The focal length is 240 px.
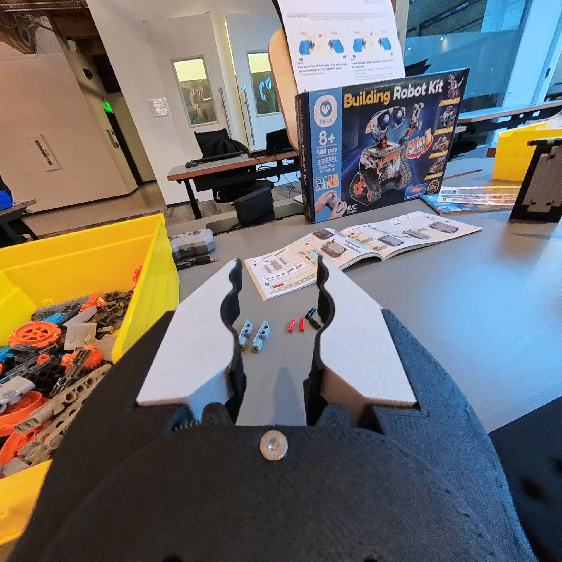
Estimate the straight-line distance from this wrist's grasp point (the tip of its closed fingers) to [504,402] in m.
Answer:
0.180

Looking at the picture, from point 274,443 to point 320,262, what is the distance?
92 mm

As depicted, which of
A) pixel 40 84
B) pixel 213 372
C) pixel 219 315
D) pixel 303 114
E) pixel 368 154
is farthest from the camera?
pixel 40 84

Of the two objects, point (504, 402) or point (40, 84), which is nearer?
point (504, 402)

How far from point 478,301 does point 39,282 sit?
20.91 inches

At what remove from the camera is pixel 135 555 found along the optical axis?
0.037 metres

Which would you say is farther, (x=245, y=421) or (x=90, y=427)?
(x=245, y=421)

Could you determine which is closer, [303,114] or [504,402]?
[504,402]

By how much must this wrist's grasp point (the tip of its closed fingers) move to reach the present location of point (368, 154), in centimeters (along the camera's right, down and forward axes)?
(16.9, -23.1, 30.4)

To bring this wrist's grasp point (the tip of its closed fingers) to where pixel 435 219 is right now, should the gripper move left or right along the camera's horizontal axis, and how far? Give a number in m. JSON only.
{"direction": "right", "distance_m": 0.278}

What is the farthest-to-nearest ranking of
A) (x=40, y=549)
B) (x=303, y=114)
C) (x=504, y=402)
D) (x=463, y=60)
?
(x=463, y=60) → (x=303, y=114) → (x=504, y=402) → (x=40, y=549)

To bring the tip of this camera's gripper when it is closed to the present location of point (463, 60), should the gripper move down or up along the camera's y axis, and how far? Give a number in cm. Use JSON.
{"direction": "up", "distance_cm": 392.2}

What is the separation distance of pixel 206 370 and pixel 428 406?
0.061 m

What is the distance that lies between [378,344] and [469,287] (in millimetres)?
257

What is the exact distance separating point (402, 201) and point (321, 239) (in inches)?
11.18

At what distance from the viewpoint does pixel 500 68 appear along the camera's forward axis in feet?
14.575

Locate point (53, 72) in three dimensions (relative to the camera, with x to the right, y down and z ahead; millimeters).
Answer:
(-4670, -4280, 4832)

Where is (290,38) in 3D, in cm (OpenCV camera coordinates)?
(1.8, -46.9, 45.7)

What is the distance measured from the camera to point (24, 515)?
0.113 metres

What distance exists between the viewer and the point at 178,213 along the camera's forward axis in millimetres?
3871

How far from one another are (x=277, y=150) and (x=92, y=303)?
164.1cm

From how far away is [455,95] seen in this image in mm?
446

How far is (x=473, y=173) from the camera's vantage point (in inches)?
26.15

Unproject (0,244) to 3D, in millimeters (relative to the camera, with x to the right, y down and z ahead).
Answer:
(-1996, -259, 1676)

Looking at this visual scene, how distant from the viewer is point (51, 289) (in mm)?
322

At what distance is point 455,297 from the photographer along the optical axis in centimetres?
25.3

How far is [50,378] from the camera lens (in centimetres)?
19.5
